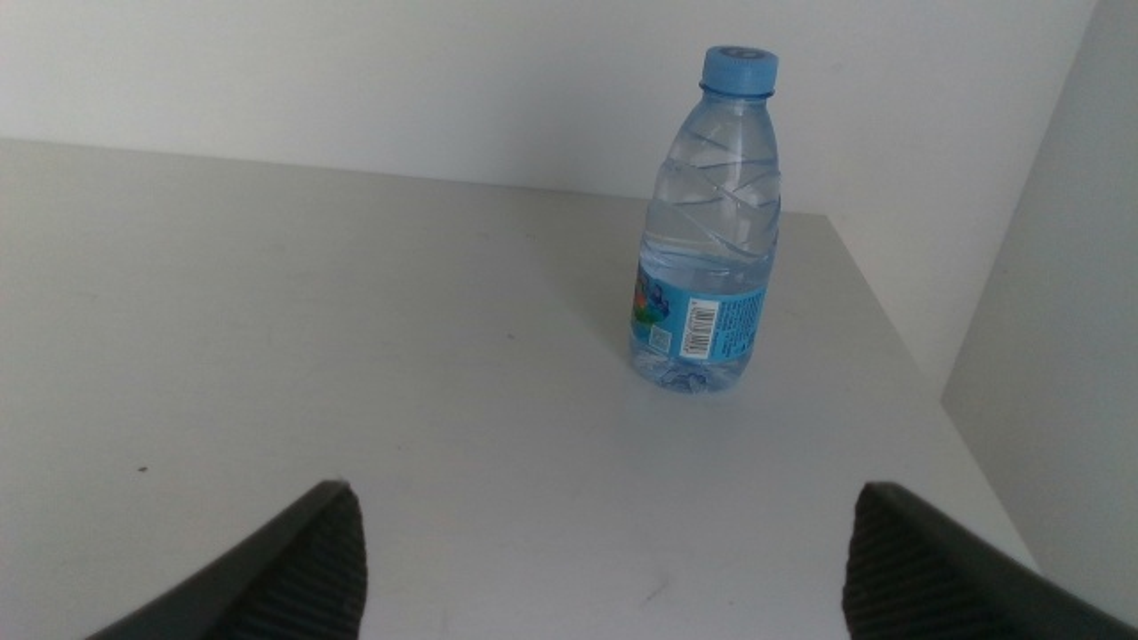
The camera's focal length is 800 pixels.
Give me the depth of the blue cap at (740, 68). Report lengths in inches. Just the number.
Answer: 13.5
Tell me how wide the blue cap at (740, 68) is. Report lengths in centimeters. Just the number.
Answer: 3.0
